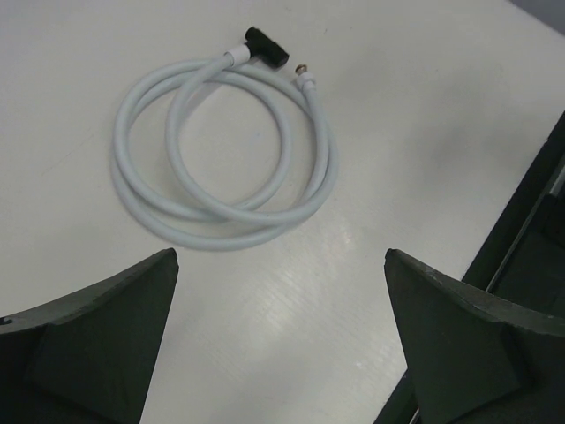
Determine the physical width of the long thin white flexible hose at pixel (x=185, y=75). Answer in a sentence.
For the long thin white flexible hose at pixel (x=185, y=75), the width is 0.261 m.
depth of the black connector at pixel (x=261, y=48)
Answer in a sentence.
In this image, the depth of the black connector at pixel (x=261, y=48) is roughly 0.455 m.
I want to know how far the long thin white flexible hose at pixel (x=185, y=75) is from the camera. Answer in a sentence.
The distance from the camera to the long thin white flexible hose at pixel (x=185, y=75) is 0.443 m.
